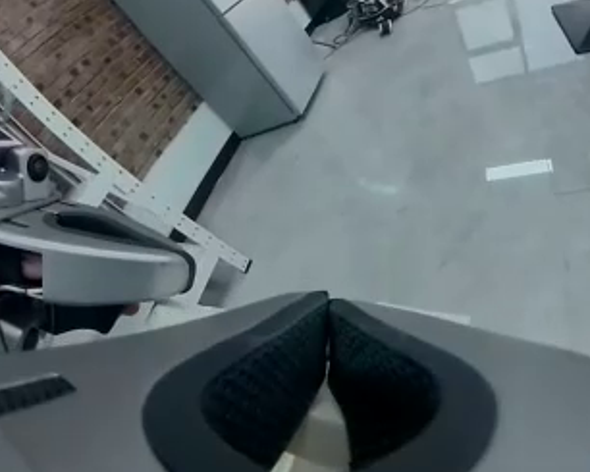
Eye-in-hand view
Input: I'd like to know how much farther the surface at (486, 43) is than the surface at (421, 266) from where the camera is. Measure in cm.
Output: By about 16 centimetres.
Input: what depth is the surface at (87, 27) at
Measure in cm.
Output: It's about 105 centimetres away.
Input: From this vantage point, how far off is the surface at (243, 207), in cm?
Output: About 135 centimetres from the camera.
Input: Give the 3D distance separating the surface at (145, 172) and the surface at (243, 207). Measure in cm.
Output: I'd say 55 centimetres.
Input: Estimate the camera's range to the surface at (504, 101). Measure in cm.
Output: Roughly 71 centimetres.
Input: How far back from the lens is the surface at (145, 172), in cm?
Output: 140 centimetres or so.
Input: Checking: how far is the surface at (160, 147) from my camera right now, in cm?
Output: 145 centimetres.
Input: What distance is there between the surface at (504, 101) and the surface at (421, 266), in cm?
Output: It comes to 60 centimetres.
